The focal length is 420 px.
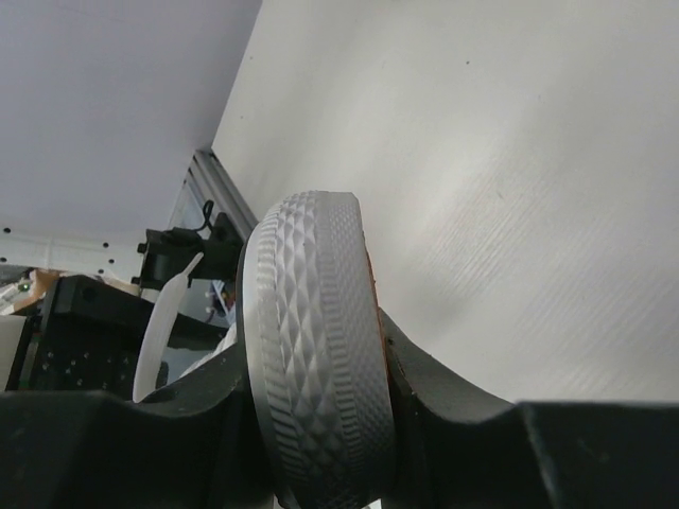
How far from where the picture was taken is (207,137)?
0.839m

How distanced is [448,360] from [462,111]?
21.9 cm

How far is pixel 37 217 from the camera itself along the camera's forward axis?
2.531 ft

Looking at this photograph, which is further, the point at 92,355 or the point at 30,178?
the point at 30,178

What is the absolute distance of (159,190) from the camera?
2.824ft

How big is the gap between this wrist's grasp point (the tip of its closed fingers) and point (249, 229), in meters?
0.519

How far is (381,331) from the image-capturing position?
88 mm

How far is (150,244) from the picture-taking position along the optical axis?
0.539 metres

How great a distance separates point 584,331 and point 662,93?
158 mm

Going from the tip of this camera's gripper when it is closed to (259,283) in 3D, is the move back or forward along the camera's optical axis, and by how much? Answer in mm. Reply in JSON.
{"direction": "back", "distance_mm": 63}

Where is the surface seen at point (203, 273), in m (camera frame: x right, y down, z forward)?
(-0.203, 0.022, 0.618)

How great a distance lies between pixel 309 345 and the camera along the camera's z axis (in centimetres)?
7.8

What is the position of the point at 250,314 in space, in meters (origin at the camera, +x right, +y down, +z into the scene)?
(-0.018, 0.012, 0.085)

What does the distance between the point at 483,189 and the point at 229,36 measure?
23.78 inches

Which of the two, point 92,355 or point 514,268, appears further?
point 514,268

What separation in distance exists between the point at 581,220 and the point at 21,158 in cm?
83.4

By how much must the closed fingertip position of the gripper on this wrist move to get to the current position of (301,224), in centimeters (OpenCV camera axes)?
(-0.4, -2.7, -5.9)

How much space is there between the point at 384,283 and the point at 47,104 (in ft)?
2.103

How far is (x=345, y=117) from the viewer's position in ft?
1.610

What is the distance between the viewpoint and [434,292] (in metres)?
0.376

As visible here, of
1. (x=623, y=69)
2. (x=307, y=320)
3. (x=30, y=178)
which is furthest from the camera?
(x=30, y=178)

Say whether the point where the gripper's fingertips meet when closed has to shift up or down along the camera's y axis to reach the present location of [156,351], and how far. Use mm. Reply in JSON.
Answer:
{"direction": "down", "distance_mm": 37}

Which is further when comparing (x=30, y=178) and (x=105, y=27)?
(x=30, y=178)

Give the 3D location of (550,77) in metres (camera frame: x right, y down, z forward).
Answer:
(0.158, -0.135, 0.309)

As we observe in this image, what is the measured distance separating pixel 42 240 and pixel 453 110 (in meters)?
0.477

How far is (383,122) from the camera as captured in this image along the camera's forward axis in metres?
0.440

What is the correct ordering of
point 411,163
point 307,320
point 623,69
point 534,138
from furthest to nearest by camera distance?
1. point 411,163
2. point 534,138
3. point 623,69
4. point 307,320
